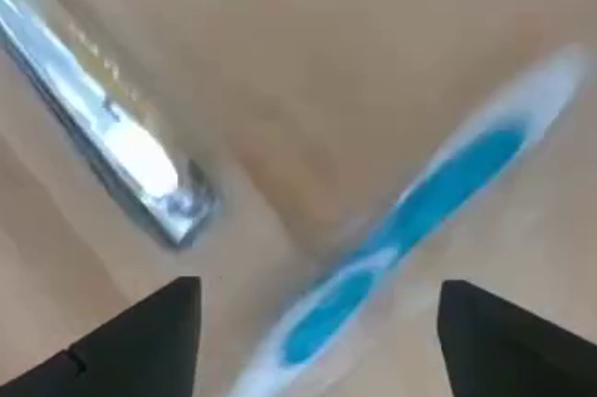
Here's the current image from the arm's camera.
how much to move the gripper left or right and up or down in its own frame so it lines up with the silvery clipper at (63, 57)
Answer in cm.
Shift 5.2 centimeters to the left and 4.1 centimeters up.
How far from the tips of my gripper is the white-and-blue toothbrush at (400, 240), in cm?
2.9 centimeters in a straight line.
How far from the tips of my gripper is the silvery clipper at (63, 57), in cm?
7.0 centimeters in a straight line.
